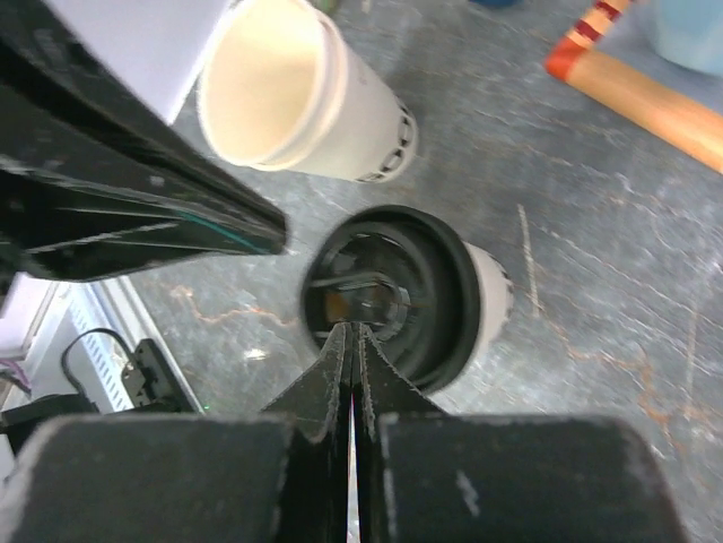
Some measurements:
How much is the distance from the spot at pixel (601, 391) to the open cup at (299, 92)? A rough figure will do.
260 millimeters
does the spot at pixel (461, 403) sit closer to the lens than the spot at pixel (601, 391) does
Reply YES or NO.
NO
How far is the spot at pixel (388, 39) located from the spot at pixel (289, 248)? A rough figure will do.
181 millimeters
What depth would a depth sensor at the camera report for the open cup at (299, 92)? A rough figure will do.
291 millimeters
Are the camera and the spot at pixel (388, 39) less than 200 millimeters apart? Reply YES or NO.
NO
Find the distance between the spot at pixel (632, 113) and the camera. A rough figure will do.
235 millimeters
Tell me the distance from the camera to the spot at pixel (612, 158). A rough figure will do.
247 millimeters
